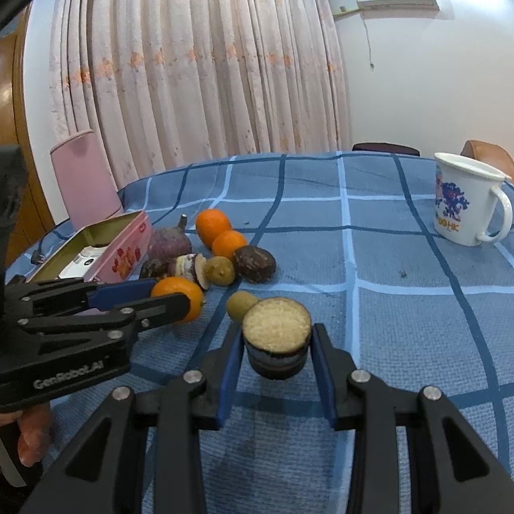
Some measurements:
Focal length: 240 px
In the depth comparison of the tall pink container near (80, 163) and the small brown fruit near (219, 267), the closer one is the small brown fruit.
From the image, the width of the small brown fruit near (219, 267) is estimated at 1.1 inches.
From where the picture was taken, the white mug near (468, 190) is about 7.4 inches away.
